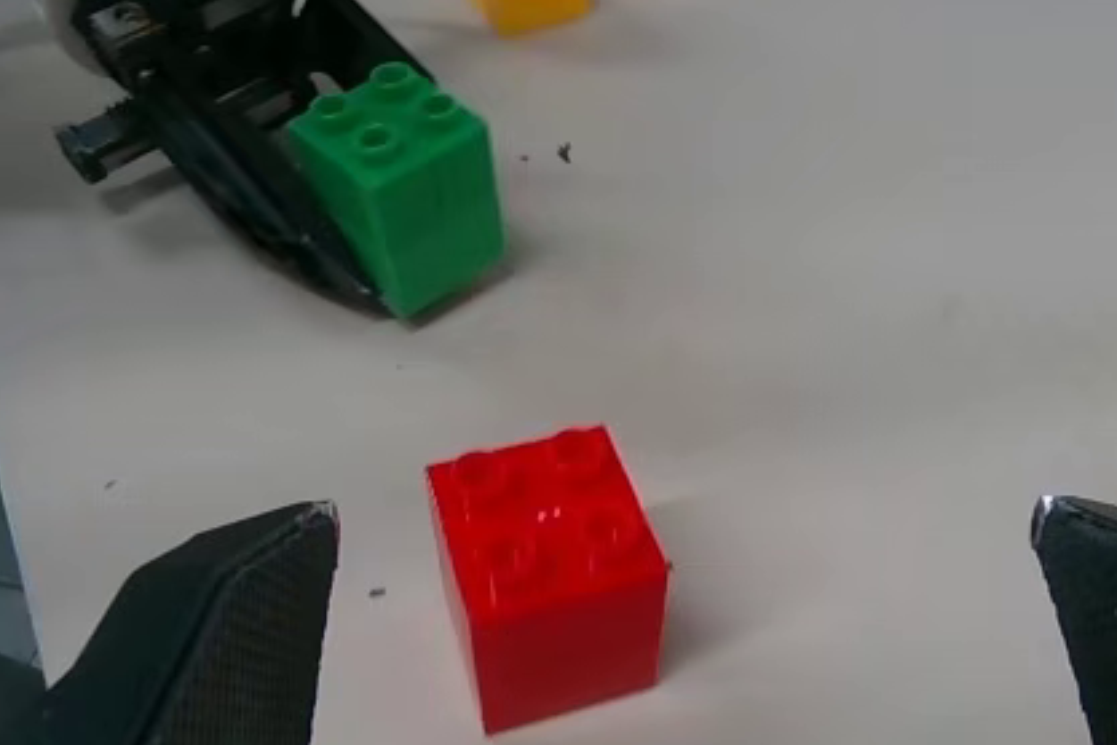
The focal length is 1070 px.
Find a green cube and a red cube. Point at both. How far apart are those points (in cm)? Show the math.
Green cube: pixel (395, 154), depth ≈ 20.6 cm
Red cube: pixel (555, 566), depth ≈ 15.6 cm
Gap in the image plane ≈ 8.0 cm
Depth gap = 20.6 − 15.6 = 5.0 cm
Total distance = √(gap in the image plane² + depth gap²) = √(8.0² + 5.0²) = 9.4 cm
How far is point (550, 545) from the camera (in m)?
0.158
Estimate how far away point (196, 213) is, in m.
0.263
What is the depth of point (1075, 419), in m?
0.214
